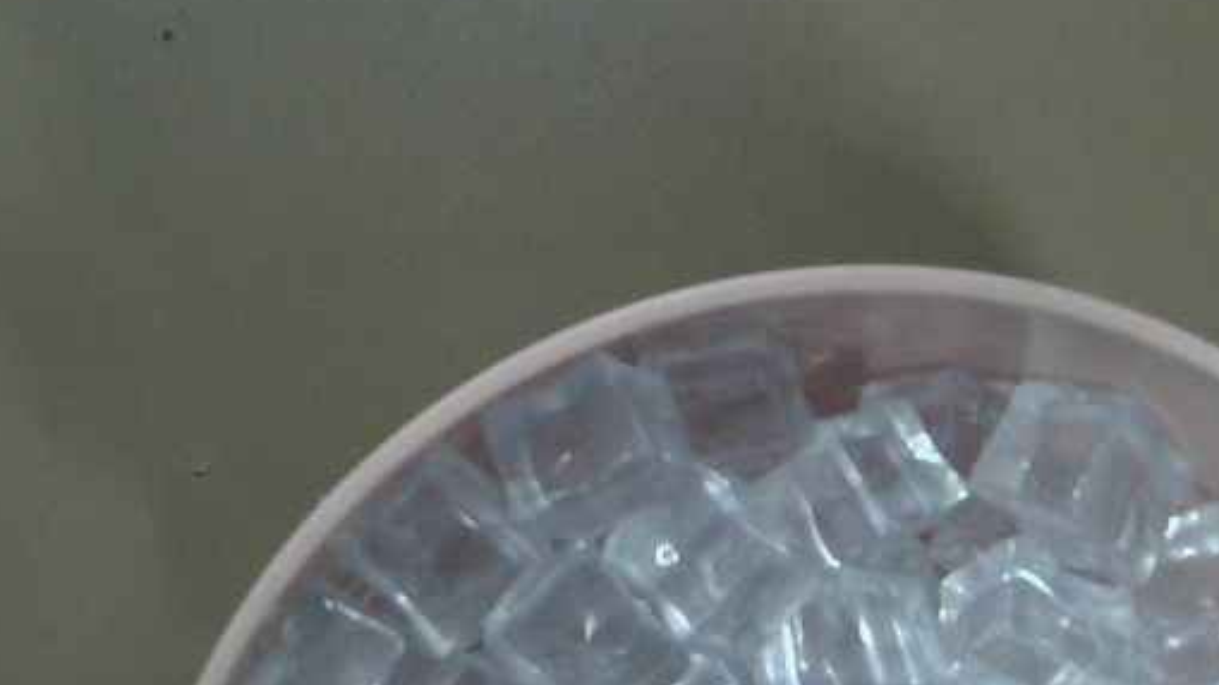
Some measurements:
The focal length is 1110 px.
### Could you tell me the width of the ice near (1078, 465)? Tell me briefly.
The width across the ice near (1078, 465) works out to 3.0 centimeters.

